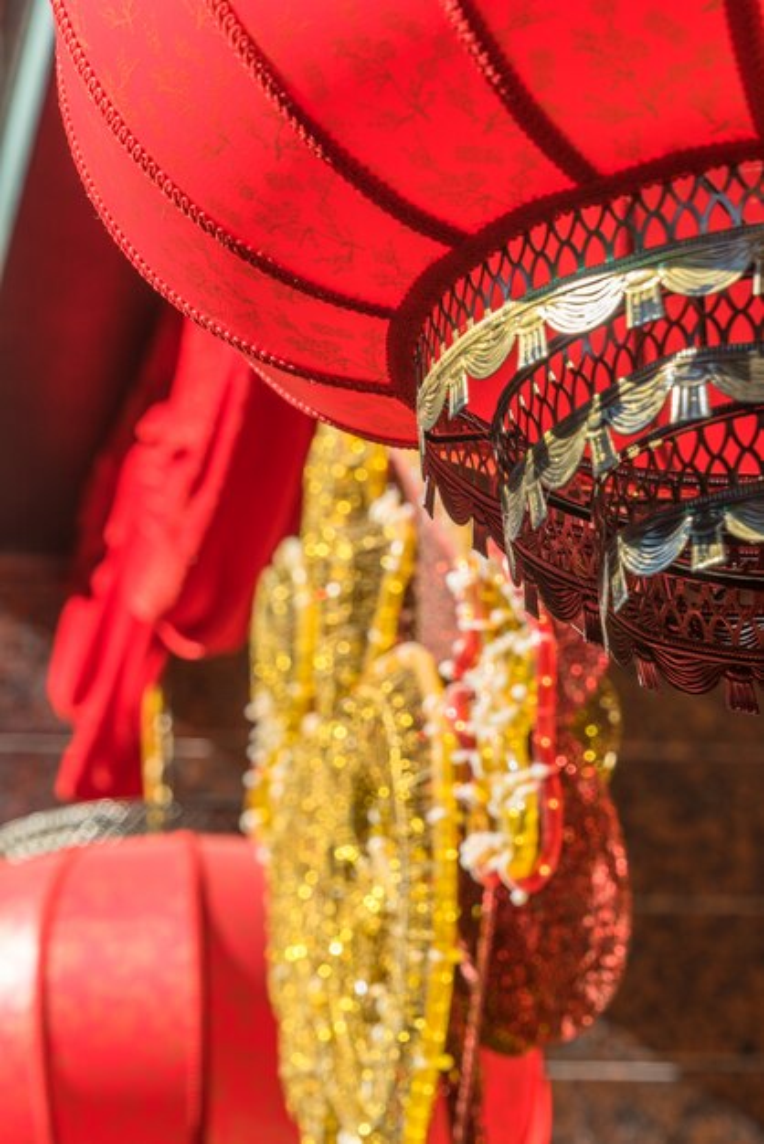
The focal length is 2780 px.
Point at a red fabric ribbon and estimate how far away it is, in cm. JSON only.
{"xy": [169, 543], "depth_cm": 247.4}
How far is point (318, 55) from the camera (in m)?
1.157
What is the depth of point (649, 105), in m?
1.124
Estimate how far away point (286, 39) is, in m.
1.160
